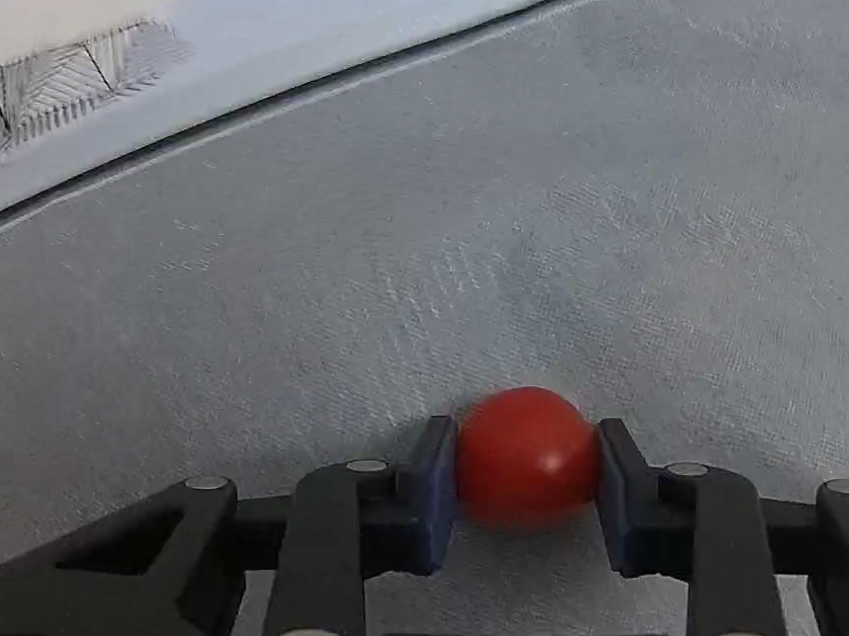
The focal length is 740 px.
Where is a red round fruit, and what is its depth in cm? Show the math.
Position in the image: (527, 451)
Edges: (527, 387), (527, 529)
Span in pixels = 529 - 387 = 142 px
Physical span ≈ 2.8 cm
Depth = focal length · physical span / span in pixels = 740 · 2.8 / 142 = 14.6 cm
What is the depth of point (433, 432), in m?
0.14
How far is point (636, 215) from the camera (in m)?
0.20
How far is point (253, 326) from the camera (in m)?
0.18
